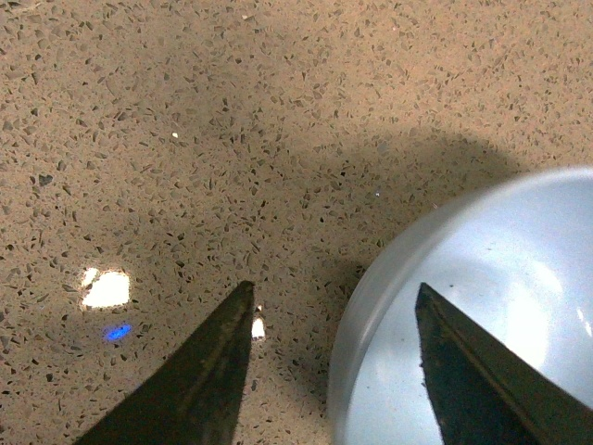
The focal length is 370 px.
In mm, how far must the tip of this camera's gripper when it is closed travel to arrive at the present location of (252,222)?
47

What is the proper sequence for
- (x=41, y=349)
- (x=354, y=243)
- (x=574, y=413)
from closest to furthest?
(x=574, y=413)
(x=41, y=349)
(x=354, y=243)

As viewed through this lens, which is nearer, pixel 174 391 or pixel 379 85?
pixel 174 391

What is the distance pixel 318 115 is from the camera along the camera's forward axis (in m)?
0.140

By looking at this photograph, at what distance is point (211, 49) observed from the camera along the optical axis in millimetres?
128

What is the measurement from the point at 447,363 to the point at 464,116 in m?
0.116

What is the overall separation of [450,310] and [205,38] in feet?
0.381

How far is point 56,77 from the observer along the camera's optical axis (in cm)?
11.6

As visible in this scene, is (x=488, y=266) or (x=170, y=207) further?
(x=488, y=266)

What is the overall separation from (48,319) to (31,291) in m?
0.010

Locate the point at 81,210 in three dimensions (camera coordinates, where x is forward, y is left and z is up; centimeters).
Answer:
(11.9, 6.9, 0.6)

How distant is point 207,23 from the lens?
0.419ft

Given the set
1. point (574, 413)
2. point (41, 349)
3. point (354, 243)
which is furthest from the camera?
point (354, 243)

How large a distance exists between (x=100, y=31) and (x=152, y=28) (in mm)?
16

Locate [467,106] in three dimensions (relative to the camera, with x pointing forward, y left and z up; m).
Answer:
(0.158, -0.074, 0.052)

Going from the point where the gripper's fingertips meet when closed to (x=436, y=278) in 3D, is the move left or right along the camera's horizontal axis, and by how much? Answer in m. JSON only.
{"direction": "right", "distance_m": 0.045}

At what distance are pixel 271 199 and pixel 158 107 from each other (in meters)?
0.049

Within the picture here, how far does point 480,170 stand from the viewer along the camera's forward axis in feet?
0.527

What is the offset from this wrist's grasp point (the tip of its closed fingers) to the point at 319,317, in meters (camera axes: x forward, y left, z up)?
(0.041, 0.001, -0.016)

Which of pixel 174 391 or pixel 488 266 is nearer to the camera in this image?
pixel 174 391

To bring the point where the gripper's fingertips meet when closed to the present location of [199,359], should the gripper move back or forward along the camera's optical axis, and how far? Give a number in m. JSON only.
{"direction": "back", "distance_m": 0.031}

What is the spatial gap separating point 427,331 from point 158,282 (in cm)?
8.7

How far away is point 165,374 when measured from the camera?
0.067 meters

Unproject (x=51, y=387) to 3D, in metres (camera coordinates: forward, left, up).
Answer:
(0.118, 0.079, -0.051)

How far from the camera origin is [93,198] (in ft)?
0.392

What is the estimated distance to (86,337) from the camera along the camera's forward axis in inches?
4.74

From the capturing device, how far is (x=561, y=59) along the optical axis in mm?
173
